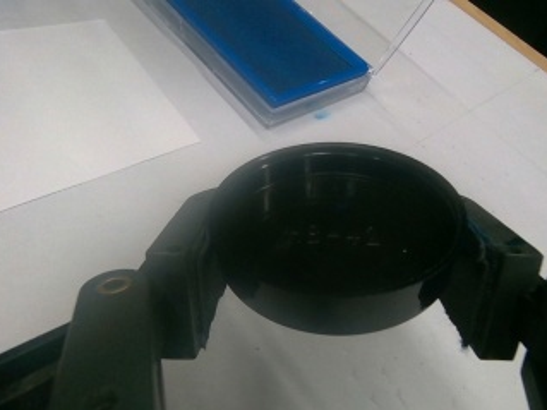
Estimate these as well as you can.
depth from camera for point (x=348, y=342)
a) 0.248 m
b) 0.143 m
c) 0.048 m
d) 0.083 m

b

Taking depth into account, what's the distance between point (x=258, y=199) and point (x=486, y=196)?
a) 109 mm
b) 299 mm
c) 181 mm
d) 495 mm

c

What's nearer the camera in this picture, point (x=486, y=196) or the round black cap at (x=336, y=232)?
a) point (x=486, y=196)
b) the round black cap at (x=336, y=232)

b

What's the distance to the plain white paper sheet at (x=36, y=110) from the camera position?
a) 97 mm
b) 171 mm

b

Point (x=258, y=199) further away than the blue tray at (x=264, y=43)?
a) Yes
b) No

b

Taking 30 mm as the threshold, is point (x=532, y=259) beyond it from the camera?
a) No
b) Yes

b

